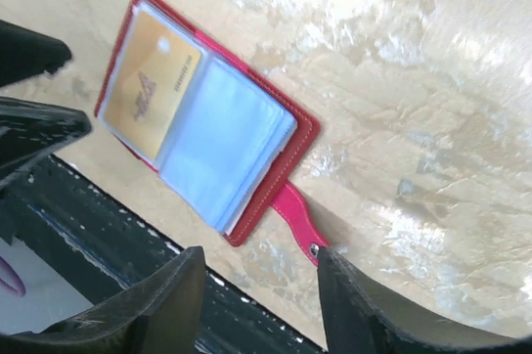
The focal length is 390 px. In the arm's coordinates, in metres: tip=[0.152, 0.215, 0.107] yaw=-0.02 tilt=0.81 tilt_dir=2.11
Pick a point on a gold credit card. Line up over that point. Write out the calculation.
Gold credit card: at (159, 62)
Where the gripper would land: (336, 210)
Offset right in the picture: about -0.117 m
Offset up in the picture: about 0.090 m
Picture right, in the arm's axes = (cos(yaw), sin(yaw)) = (cos(-0.02), sin(-0.02)) = (1.000, -0.020)
Picture up, in the arm's axes = (-sin(yaw), cos(yaw)) = (0.020, 1.000)
Move = offset right * picture right + offset up * picture up = -0.117 * (1.000, -0.020) + 0.090 * (0.020, 1.000) = (-0.115, 0.092) m
Goal = tip + move = (0.152, 0.215) + (-0.115, 0.092) = (0.037, 0.307) m
Length of the move = sqrt((-0.115)^2 + 0.092^2) = 0.147 m
Lined up before the move (within 0.02 m)? 0.147 >= 0.02, so no
